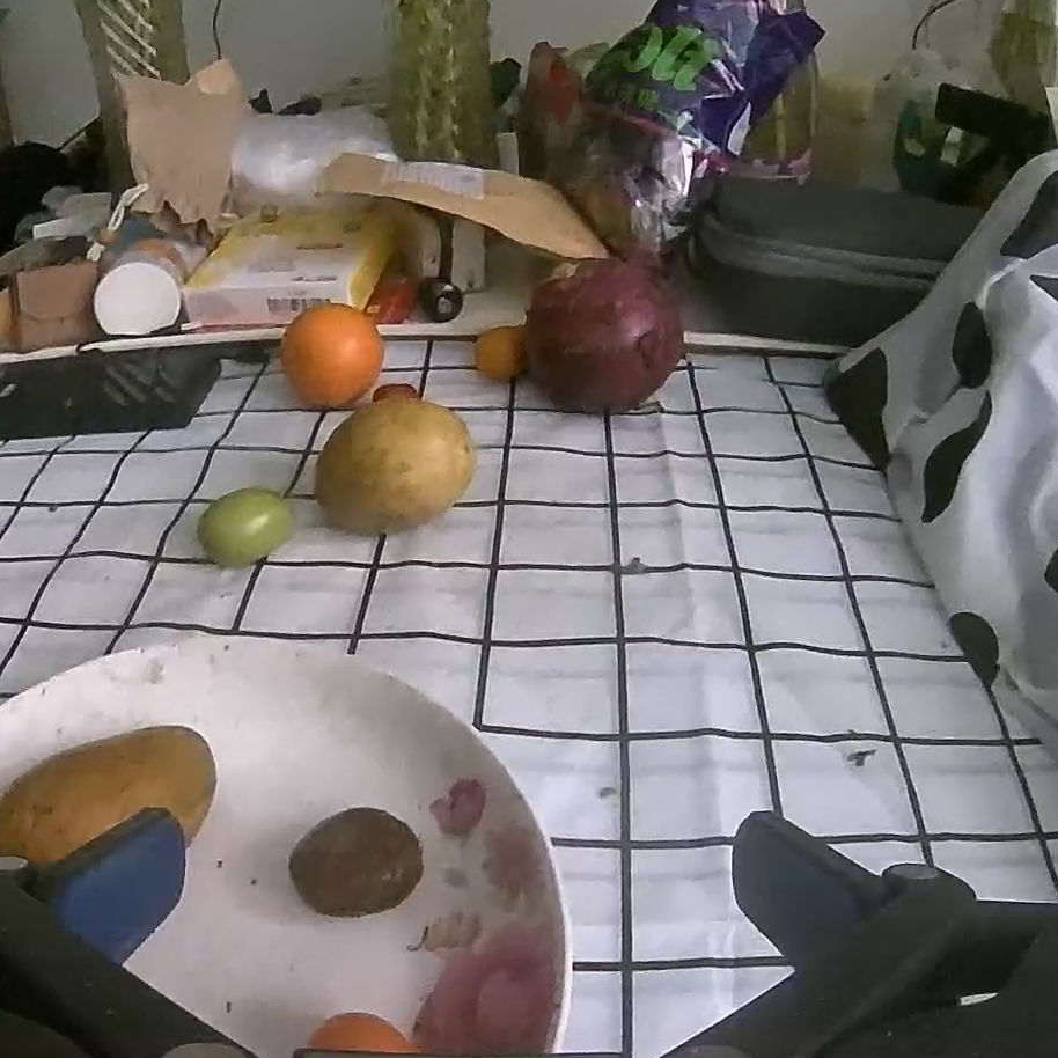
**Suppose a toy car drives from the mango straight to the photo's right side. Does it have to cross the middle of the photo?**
yes

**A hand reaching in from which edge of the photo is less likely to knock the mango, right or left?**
right

